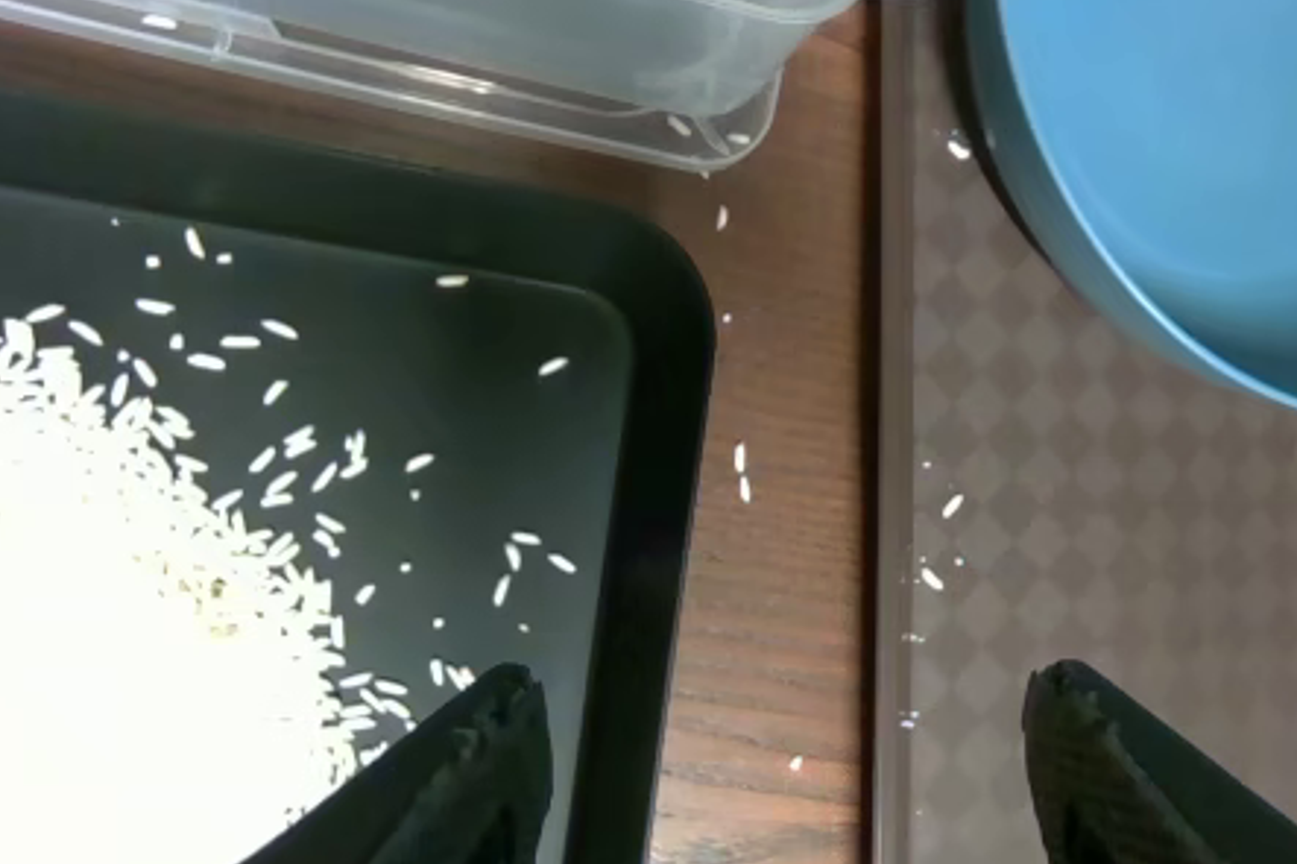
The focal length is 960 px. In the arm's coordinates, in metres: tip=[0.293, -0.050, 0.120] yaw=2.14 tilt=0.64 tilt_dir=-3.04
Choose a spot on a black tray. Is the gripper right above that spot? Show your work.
Black tray: at (80, 185)
Going straight down, the gripper lands at: (595, 582)
Gap right in the picture ≈ -0.106 m
Gap up in the picture ≈ 0.081 m
Picture right, in the arm's axes = (cos(yaw), sin(yaw)) = (cos(2.14), sin(2.14)) = (-0.539, 0.842)
Picture up, in the arm's axes = (-sin(yaw), cos(yaw)) = (-0.842, -0.539)
Move = gap right × picture right + gap up × picture up = -0.106 × (-0.539, 0.842) + 0.081 × (-0.842, -0.539) = (-0.011, -0.133) m
Goal = tip + move = (0.293, -0.050) + (-0.011, -0.133) = (0.282, -0.183) m
Length of the move = √((-0.011)² + (-0.133)²) = 0.133 m
Lined up (within 0.02 m)? 0.133 ≥ 0.02, so no
